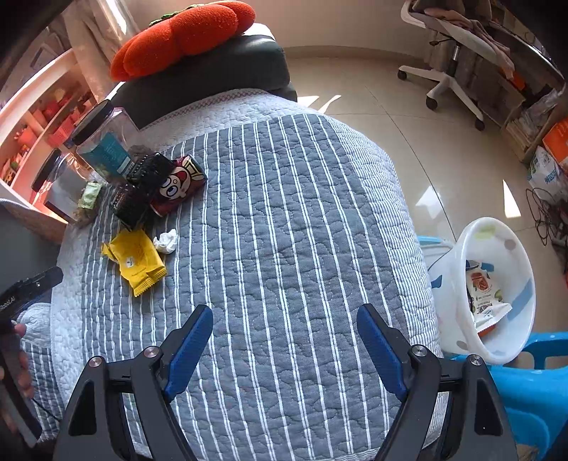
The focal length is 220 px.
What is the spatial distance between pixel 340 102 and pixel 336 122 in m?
0.620

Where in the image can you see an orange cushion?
(184,31)

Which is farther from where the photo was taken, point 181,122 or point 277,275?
point 181,122

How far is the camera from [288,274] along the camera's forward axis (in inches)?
9.35

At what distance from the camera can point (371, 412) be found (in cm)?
16.9

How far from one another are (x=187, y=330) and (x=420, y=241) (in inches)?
16.72

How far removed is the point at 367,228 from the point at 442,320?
0.485ft

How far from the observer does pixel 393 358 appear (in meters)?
0.069

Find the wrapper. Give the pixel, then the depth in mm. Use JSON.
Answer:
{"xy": [137, 257], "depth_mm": 253}

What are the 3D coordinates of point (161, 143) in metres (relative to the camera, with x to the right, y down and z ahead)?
(-0.244, -0.208, 0.344)

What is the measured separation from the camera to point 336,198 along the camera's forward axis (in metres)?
0.263

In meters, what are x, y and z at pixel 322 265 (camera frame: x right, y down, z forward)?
(0.041, 0.017, 0.236)

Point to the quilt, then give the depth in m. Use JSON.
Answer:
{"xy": [301, 231], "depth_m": 0.254}

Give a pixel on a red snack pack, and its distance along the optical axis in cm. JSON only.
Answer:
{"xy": [177, 184], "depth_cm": 25.6}

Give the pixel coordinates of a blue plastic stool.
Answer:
(532, 389)

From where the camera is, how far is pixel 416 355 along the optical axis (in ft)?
0.221

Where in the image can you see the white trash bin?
[497,291]

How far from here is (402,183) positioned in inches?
22.96

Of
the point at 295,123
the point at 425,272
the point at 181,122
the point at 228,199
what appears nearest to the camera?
the point at 425,272

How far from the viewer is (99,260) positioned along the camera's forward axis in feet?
0.902

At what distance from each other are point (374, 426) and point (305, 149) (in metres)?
0.367

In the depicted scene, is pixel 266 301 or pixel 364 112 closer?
pixel 266 301

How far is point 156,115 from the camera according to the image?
0.384 m
